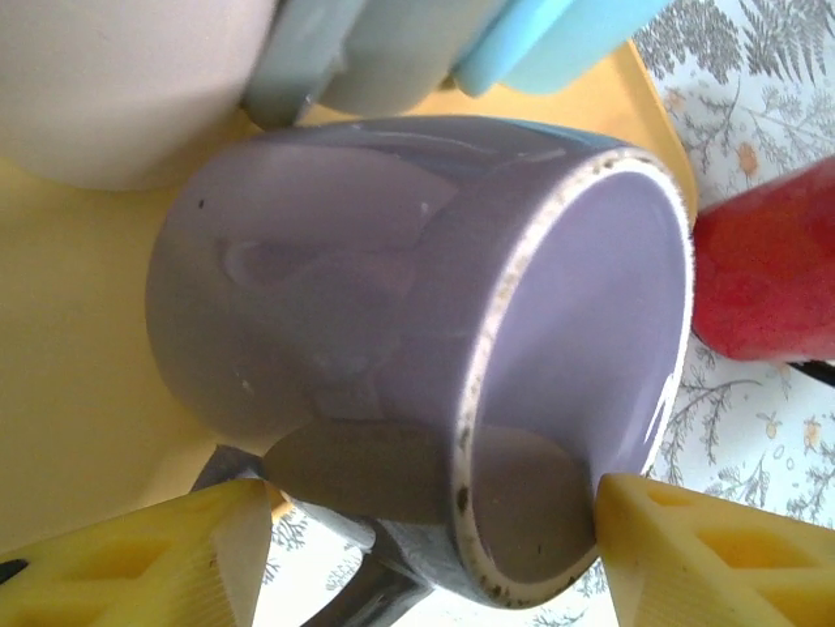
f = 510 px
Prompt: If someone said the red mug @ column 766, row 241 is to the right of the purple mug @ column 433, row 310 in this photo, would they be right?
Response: yes

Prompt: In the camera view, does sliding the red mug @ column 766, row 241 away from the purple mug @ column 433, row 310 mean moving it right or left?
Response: right

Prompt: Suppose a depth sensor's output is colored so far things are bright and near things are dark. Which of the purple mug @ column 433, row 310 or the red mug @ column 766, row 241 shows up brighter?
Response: the red mug

